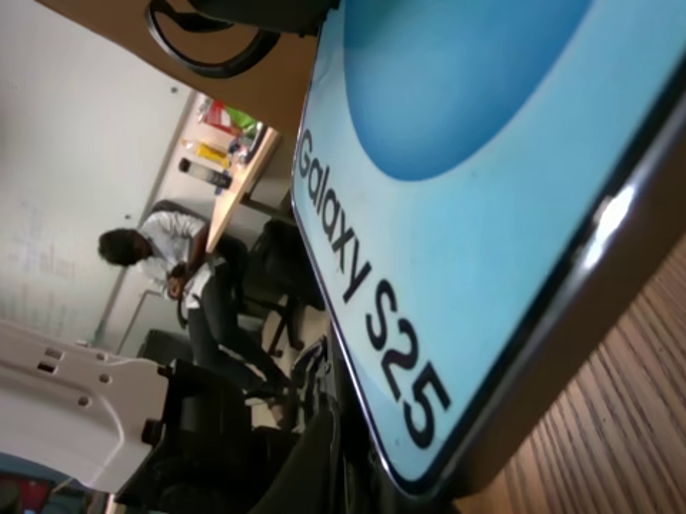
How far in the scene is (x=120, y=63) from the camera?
82.75 inches

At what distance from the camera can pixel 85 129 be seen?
89.23 inches

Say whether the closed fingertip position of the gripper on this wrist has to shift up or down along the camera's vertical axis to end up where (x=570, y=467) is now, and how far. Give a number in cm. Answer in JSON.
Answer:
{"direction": "down", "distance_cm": 6.5}

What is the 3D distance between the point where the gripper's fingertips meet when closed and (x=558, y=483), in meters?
0.174

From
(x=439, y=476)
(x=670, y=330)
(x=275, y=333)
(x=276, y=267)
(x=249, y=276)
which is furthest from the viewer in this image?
(x=275, y=333)

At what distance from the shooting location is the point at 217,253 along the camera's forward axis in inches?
97.79

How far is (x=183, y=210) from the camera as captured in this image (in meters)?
2.549

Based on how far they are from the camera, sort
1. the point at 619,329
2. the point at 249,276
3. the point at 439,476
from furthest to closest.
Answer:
the point at 249,276, the point at 619,329, the point at 439,476

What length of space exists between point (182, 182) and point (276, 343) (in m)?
1.108

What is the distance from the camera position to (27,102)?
2182mm

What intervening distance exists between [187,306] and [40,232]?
908mm

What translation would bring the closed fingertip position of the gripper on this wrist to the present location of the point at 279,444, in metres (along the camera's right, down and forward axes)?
(-0.048, 0.098, 0.234)

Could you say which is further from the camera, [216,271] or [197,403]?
[216,271]

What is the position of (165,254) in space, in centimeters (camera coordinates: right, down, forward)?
(-98.5, -1.2, 260.3)

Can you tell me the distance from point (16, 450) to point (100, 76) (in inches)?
90.13

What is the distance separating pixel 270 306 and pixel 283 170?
93.1 cm

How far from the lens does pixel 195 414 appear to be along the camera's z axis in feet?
0.956

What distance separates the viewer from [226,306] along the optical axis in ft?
7.872

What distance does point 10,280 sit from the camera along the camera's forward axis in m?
2.771

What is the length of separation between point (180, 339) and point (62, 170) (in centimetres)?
123.8

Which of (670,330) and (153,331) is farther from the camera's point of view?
(153,331)

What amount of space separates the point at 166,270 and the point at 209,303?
1.319 ft

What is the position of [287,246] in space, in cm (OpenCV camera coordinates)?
(-27.8, -5.4, 237.4)

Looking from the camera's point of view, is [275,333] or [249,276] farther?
[275,333]

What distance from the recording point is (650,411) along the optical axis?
7.51 inches

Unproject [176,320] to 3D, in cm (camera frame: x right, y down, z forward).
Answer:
(-107.7, 41.2, 304.1)

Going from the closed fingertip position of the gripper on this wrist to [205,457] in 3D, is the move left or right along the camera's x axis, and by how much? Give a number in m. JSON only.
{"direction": "left", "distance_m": 0.085}
